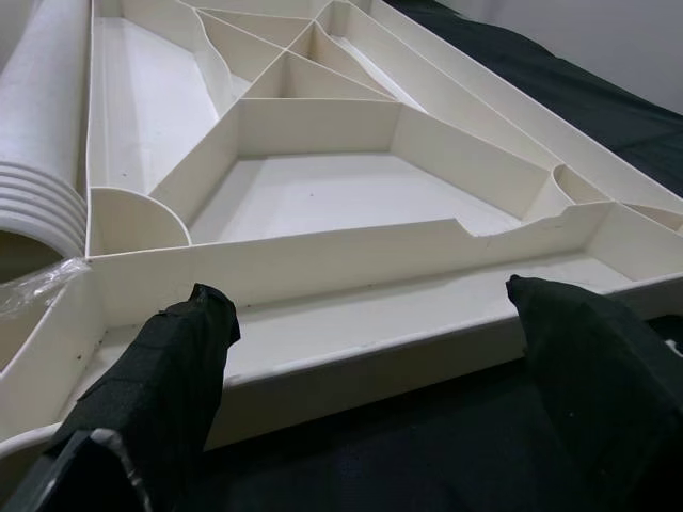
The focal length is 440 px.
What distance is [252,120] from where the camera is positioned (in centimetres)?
23.1

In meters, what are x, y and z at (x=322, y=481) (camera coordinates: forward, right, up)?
(0.124, -0.008, -0.063)

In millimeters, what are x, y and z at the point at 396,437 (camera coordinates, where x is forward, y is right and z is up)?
(138, 14, -57)

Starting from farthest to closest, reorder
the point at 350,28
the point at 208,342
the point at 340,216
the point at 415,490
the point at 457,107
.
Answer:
the point at 350,28, the point at 457,107, the point at 340,216, the point at 415,490, the point at 208,342

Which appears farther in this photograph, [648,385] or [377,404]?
[377,404]

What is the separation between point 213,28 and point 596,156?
0.890ft

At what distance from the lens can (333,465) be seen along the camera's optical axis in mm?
128

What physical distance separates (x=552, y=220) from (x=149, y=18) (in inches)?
13.24

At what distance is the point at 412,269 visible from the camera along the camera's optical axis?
19.2cm

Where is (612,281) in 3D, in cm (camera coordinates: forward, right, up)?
(22.4, 13.3, -1.2)

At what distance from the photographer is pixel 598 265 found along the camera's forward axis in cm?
23.3

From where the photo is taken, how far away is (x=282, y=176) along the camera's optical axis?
9.30 inches

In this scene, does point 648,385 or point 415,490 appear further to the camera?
point 415,490

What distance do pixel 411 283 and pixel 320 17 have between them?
1.041 ft

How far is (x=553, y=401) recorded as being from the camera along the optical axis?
3.32 inches

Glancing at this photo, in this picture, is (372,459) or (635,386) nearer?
(635,386)

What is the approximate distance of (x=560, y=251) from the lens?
0.234 m

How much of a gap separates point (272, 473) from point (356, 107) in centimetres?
19.6

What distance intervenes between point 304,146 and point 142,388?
0.209 m

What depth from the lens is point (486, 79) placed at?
12.76 inches

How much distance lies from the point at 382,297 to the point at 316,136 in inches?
4.52

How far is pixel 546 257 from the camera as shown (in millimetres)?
229

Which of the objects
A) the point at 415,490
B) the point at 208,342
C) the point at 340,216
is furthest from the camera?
the point at 340,216
